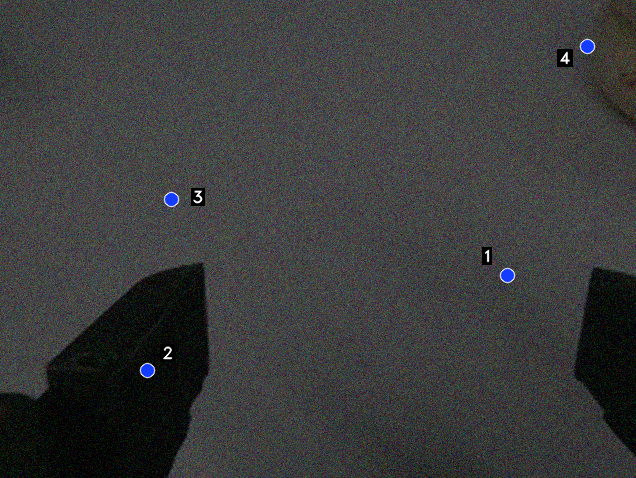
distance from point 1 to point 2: 5.0 inches
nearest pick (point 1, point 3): point 1
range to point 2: 2.9 inches
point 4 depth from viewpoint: 9.2 inches
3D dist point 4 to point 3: 7.9 inches
